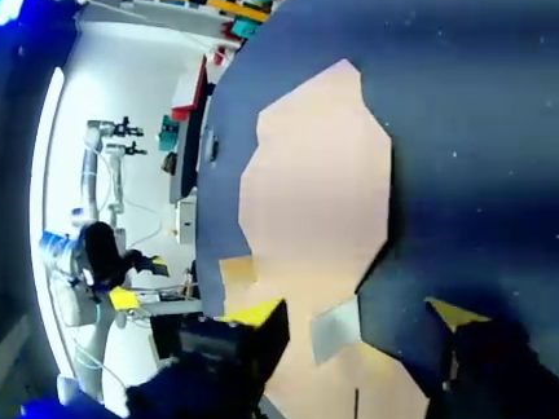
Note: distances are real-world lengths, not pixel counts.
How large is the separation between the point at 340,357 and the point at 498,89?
0.722ft

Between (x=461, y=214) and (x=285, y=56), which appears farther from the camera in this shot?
(x=285, y=56)

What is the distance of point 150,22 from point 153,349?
3901 mm

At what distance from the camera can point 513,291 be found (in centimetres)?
8.6

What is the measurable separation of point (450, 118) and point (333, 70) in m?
0.130

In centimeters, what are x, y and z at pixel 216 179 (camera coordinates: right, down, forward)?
(-13.6, -6.2, 56.6)

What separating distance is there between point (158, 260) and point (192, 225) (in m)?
2.530

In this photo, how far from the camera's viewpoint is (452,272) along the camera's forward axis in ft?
0.386

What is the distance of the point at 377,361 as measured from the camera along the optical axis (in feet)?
0.527

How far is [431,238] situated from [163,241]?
3.267 metres

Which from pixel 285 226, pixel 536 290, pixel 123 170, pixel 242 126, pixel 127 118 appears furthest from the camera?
pixel 123 170

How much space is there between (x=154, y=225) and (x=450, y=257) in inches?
130.57

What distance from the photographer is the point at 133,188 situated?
2857 millimetres

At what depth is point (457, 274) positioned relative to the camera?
0.115 metres

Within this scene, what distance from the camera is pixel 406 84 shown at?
5.76 inches

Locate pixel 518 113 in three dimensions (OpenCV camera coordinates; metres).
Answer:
(0.109, -0.046, 0.084)

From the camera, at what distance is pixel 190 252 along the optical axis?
316.0cm

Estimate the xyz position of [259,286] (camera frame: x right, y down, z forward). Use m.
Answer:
(-0.029, 0.098, 0.341)

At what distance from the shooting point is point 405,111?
0.486ft

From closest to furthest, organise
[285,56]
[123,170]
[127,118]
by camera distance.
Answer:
[285,56] → [127,118] → [123,170]

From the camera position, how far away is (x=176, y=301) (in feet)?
5.902

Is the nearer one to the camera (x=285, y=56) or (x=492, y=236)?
(x=492, y=236)

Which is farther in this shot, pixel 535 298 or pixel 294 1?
pixel 294 1
